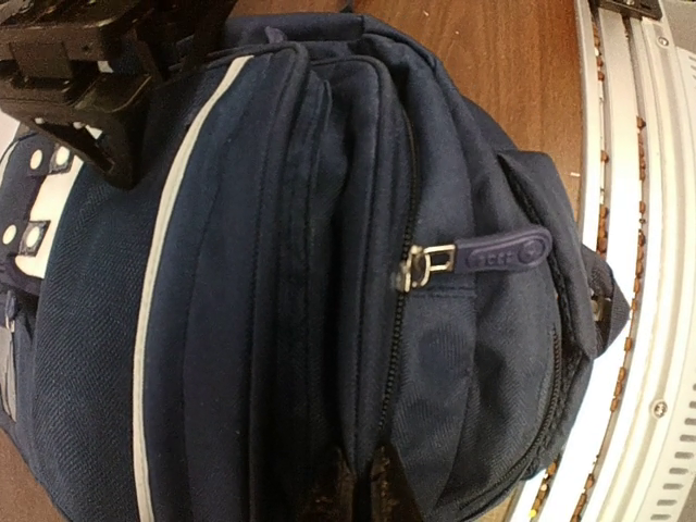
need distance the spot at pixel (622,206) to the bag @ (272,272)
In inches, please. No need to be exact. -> Close to 8 inches.
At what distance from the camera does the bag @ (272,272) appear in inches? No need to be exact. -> Its depth is about 4 inches.
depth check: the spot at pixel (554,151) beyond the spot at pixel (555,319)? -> yes
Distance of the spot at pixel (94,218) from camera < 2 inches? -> no
